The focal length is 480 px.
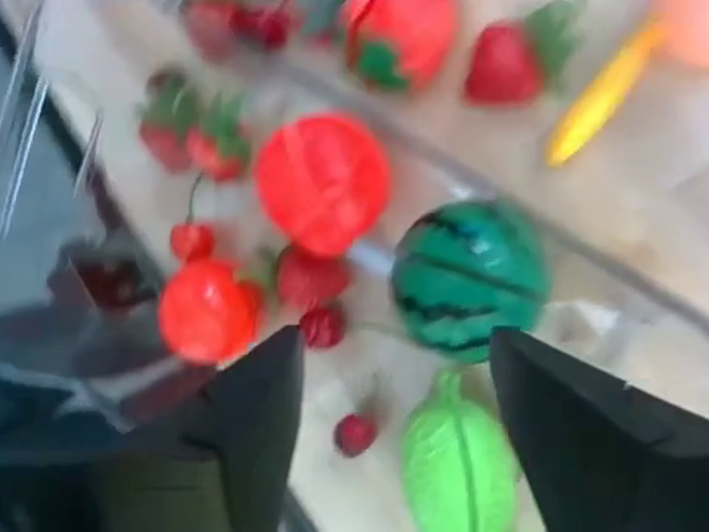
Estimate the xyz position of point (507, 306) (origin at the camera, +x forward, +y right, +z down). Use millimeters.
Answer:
(162, 52, 14)

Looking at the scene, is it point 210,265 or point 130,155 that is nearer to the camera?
point 210,265

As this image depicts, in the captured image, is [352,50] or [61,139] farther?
[61,139]

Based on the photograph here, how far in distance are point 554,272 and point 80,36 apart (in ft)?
1.036

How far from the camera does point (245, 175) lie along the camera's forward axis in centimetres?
26.4

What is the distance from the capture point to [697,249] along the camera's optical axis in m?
0.185

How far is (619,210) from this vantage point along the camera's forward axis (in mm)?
195

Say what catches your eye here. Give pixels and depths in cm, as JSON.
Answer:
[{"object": "striped green watermelon", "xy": [468, 281], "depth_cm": 16.3}]

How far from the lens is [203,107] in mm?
269

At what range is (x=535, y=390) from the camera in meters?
0.085

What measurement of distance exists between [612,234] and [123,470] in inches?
8.07

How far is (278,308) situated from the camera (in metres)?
0.265

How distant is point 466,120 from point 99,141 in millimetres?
233

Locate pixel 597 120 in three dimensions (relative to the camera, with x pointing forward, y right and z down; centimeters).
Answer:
(18.6, 9.6, -5.7)

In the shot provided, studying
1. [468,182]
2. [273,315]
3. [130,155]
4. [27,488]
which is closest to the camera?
[27,488]

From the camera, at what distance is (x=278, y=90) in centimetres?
25.0

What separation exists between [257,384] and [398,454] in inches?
7.68

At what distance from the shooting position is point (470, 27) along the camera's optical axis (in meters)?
0.208
